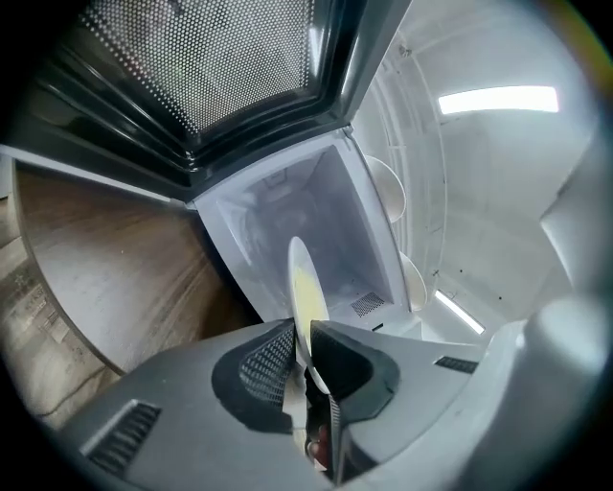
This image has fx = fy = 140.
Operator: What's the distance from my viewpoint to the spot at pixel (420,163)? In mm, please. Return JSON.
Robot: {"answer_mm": 1814}
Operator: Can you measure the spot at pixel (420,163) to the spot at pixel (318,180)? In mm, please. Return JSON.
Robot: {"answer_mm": 2665}
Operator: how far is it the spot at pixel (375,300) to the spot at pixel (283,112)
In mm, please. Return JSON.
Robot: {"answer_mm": 314}
